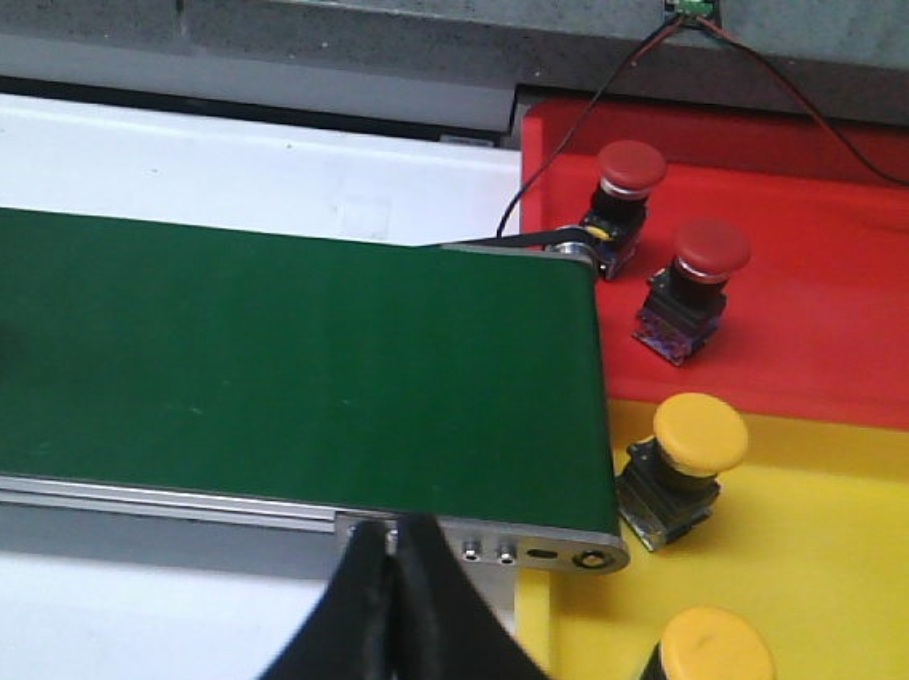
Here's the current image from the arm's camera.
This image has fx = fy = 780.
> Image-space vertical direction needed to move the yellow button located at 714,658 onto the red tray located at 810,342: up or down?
Up
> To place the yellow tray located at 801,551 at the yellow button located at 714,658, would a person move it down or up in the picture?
Down
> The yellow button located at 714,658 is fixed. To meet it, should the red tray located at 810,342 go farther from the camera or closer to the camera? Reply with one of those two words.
Closer
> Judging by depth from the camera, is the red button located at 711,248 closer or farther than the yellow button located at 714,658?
Farther
